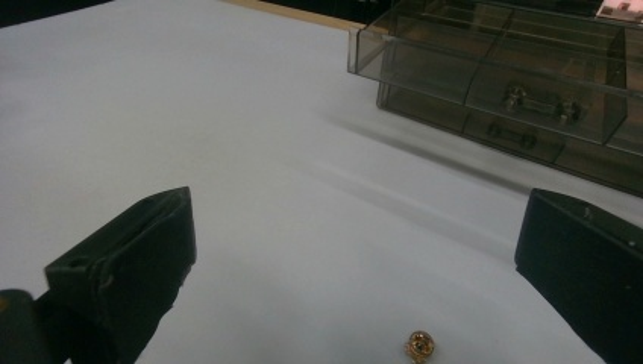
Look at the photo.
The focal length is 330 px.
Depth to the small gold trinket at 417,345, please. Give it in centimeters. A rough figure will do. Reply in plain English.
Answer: 16 centimeters, roughly.
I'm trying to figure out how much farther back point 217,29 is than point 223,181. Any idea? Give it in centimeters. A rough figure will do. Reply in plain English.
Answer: Around 22 centimeters, I think.
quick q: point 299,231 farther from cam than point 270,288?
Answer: yes
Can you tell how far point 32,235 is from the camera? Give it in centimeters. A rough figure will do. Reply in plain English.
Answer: Close to 20 centimeters.
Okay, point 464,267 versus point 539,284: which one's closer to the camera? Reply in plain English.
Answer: Point 539,284 is in front.
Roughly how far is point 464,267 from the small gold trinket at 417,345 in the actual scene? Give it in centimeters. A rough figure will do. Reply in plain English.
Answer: roughly 6 centimeters
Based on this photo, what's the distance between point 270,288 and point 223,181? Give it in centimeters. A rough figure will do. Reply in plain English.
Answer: I get 10 centimeters.
